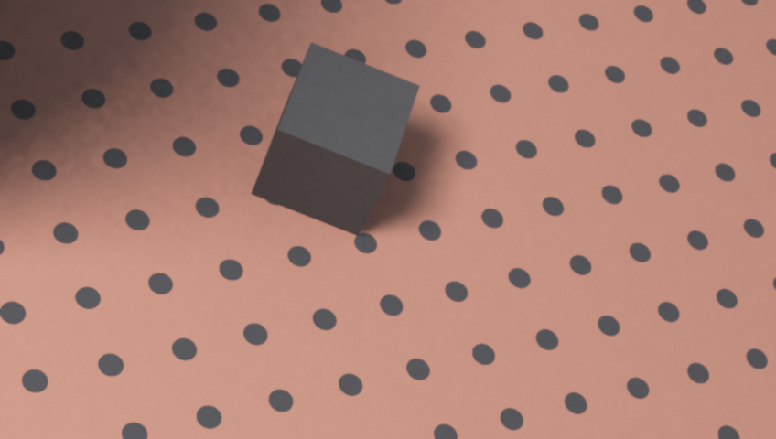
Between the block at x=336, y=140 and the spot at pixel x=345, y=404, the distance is 11 centimetres.
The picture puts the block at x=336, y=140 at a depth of 84 centimetres.
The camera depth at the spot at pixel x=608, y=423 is 86 centimetres.
